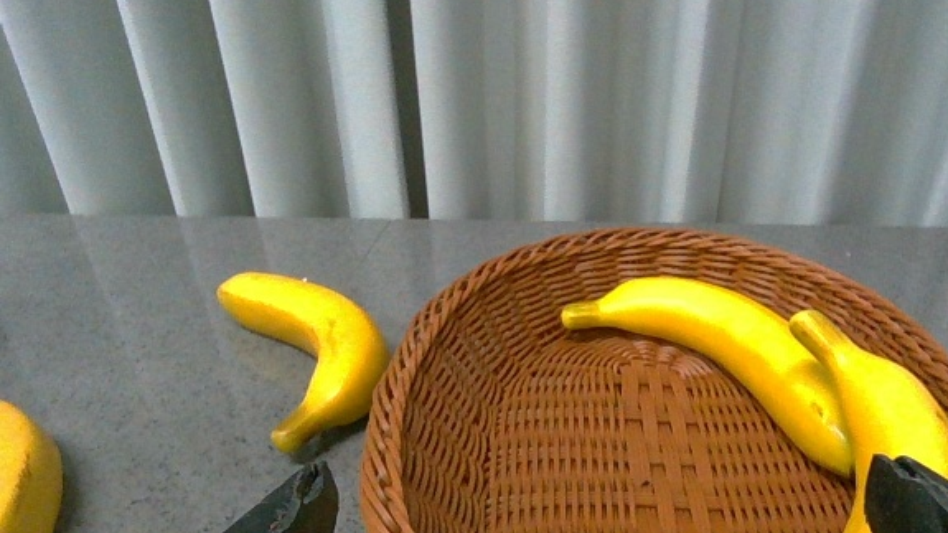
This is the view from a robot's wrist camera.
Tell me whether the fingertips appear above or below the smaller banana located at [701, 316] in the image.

below

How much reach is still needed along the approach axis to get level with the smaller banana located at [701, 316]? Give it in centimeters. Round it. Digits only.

25

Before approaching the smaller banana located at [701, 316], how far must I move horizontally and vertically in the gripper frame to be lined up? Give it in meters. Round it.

0.09 to the right / 0.11 down

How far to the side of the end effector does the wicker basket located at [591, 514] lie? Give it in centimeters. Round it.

2 to the right

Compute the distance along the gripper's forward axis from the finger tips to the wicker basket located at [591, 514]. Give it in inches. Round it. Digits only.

5

